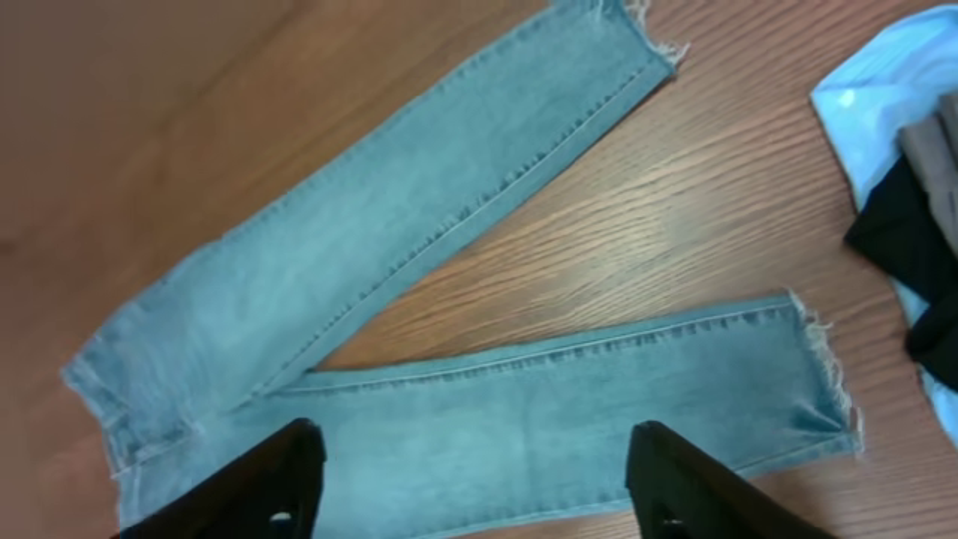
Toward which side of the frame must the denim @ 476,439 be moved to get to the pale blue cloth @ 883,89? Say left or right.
Right
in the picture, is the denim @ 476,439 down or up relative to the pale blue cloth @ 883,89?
Down
